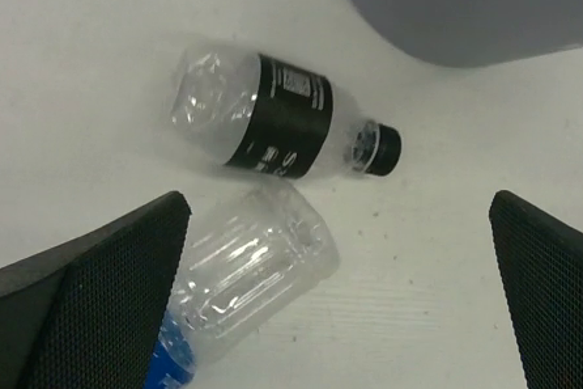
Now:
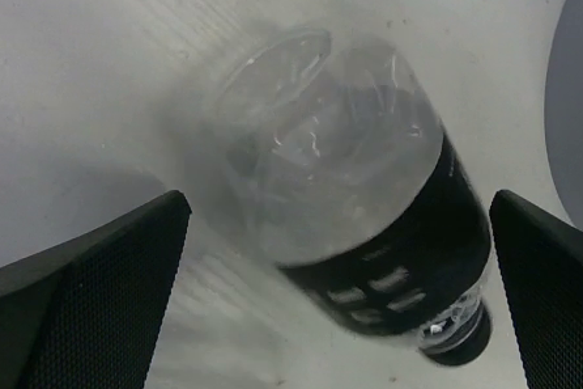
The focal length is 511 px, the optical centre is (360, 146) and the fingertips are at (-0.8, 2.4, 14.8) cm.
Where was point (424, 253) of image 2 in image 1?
[278, 133]
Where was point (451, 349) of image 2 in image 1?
[371, 162]
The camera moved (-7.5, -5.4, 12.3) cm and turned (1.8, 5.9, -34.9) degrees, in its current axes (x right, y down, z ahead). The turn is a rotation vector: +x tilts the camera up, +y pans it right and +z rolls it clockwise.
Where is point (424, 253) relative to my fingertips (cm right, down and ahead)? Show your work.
Same point in image 1: (278, 133)
Lens distortion: small
With the camera's turn undone = (278, 133) rotated by (-1.8, -5.9, 34.9) degrees = (244, 87)
Parallax in x = 244 - 424 = -180 px
Pixels from centre = 244 - 360 = -116 px
Depth = (focal length · move right - pixels from centre · move ahead) / parallax = (511 · (-7.5) - (-116) · 12.3) / (-180) = (-3832.5 - (-1426.8)) / (-180) = -2405.7 / (-180) = 13.4 cm
Right of the camera = (x - centre x) · depth / focal length = (424 - 360) · 13.4 / 511 = 1.7 cm
Down from the camera = (y - centre y) · depth / focal length = (253 - 146) · 13.4 / 511 = 2.8 cm
From the fingertips = (right, down, depth) - fingertips = (1.7, 2.8, 13.4) - (-0.8, 2.4, 14.8) = (2.5, 0.4, -1.4) cm
Between the fingers? maybe
